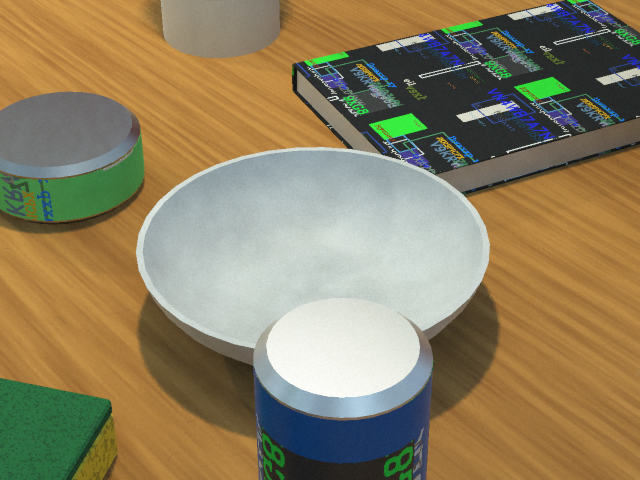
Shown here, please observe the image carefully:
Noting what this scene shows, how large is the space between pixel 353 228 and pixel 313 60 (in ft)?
0.53

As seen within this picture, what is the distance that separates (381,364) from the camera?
1.218 feet

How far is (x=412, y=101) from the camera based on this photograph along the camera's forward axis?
2.387 feet

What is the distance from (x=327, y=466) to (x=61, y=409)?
17.3 cm

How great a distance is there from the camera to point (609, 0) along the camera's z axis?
87.7cm

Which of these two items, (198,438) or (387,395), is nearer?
(387,395)

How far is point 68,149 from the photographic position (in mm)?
657

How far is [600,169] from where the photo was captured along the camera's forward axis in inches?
27.71

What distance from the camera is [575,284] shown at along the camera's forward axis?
0.62m

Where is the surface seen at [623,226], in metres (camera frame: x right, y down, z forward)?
(0.155, -0.007, 0.660)

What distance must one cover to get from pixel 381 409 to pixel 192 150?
38.5cm

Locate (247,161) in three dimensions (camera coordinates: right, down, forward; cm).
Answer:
(-3.6, -3.9, 64.2)

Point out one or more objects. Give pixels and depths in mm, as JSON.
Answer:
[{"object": "can", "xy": [68, 157], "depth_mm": 651}]

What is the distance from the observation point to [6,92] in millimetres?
778

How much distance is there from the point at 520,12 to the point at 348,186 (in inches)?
9.29

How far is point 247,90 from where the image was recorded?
77.8 centimetres

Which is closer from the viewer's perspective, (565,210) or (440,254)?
(440,254)

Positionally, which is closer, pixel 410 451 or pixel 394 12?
pixel 410 451
